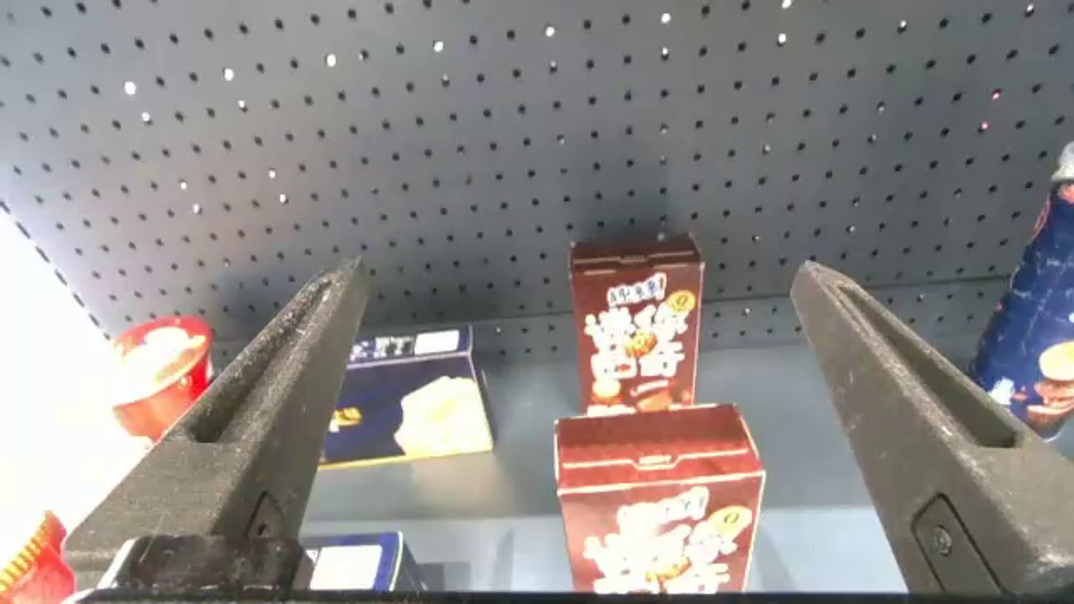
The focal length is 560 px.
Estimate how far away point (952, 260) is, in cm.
45.8
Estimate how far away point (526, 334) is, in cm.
50.9
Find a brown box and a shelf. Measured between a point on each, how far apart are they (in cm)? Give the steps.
Brown box: pixel (658, 495), depth ~ 23.8 cm
Shelf: pixel (517, 467), depth ~ 43.4 cm
Gap across the image ~ 8.1 cm
Depth gap = 43.4 - 23.8 = 19.6 cm
Straight-line distance = sqrt(gap across the image**2 + depth gap**2) = sqrt(8.1**2 + 19.6**2) = 21.2 cm
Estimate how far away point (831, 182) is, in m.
0.419
